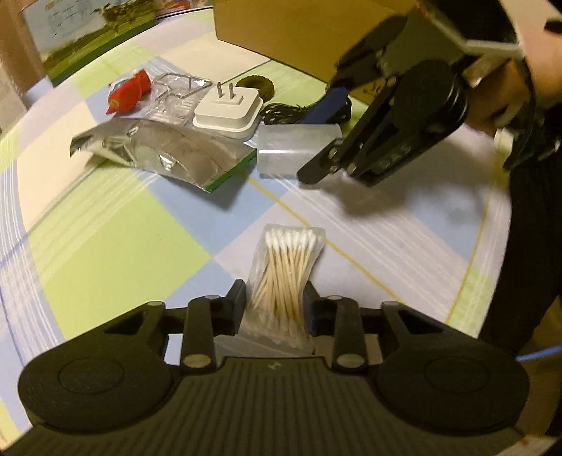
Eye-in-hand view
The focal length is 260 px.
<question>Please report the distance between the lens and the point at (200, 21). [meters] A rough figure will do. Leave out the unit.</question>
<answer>0.42</answer>
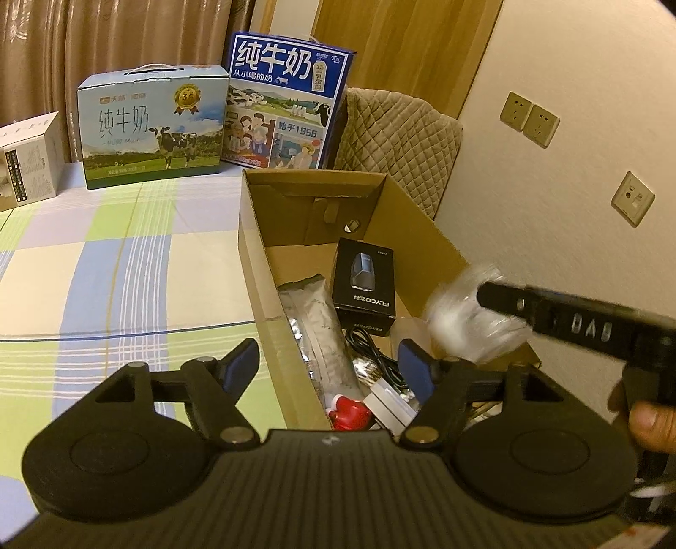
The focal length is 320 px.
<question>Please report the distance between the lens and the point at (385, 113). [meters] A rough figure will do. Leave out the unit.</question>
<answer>0.68</answer>
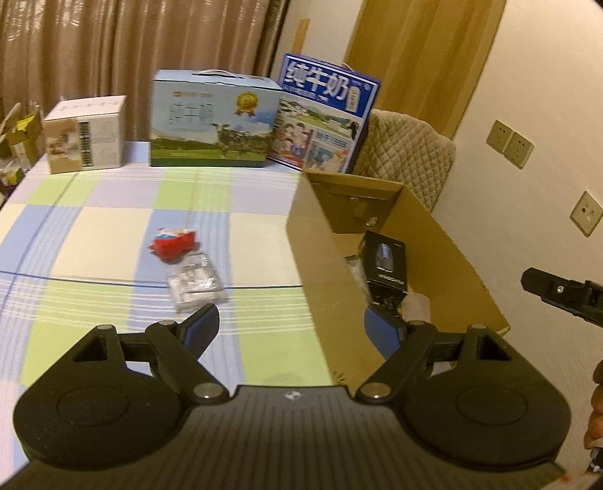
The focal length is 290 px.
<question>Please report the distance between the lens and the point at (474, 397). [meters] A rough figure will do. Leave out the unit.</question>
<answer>0.05</answer>
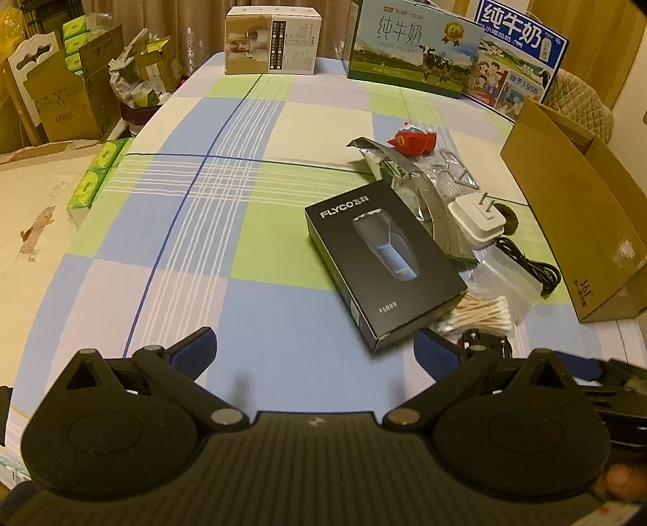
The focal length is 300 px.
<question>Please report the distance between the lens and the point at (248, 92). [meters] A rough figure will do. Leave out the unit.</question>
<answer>0.46</answer>
